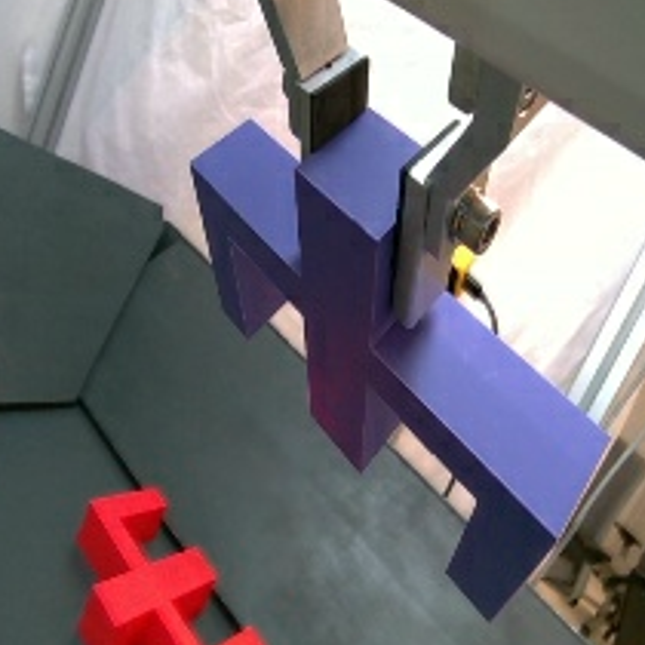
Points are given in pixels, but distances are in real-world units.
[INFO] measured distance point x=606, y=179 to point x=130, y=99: 63.9 cm
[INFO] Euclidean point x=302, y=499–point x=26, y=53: 79.3 cm
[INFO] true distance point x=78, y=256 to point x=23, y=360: 10.8 cm
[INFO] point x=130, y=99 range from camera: 72.8 cm
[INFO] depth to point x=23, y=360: 47.3 cm
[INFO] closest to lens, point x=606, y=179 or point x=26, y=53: point x=606, y=179
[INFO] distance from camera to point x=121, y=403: 52.4 cm
